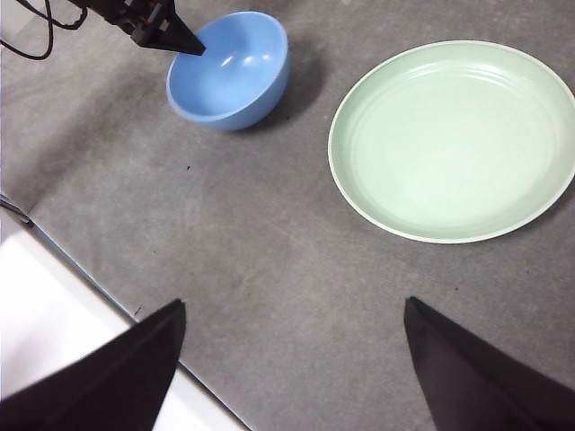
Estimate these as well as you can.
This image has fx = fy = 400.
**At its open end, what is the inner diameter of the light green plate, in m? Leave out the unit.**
0.18

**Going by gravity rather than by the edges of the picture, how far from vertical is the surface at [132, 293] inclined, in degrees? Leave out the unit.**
90

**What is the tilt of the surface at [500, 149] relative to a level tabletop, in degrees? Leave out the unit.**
1

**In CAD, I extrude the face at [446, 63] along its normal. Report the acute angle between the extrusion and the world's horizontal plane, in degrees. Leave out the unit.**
67

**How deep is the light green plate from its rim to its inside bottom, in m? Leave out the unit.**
0.02

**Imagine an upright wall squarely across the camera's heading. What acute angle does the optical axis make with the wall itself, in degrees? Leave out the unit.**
30

